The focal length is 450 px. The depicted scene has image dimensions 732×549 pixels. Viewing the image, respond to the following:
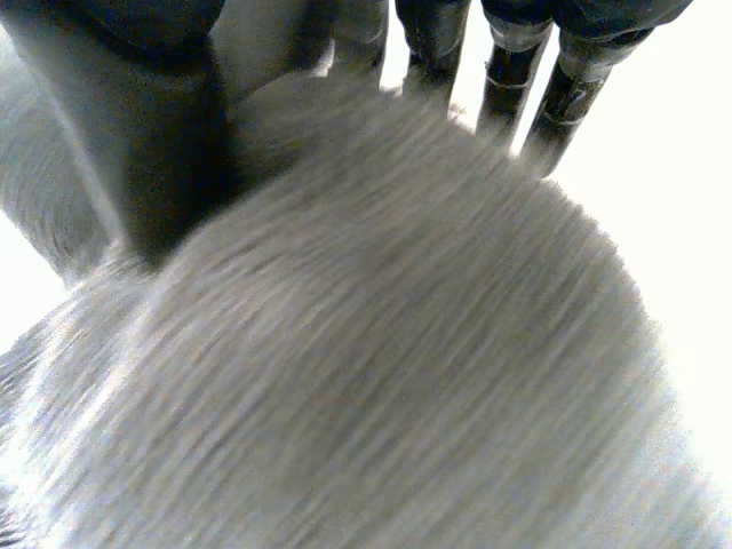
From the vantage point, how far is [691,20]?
0.54 meters

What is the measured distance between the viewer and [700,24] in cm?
53.5

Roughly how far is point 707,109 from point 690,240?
214 millimetres

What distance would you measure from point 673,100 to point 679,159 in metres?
0.09

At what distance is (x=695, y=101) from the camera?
0.56 metres

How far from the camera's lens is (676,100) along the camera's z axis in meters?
0.57

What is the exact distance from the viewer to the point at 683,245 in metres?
0.45

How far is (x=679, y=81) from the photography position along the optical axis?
0.57m

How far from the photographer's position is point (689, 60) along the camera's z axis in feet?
1.83

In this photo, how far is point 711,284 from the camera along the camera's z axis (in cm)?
38.3

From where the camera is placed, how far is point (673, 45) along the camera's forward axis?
568mm

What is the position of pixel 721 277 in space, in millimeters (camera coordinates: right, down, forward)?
(317, 6, 393)

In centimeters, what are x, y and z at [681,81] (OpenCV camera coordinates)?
(40.4, -23.9, 56.5)

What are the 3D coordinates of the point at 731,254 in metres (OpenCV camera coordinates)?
(0.358, -0.016, 0.433)
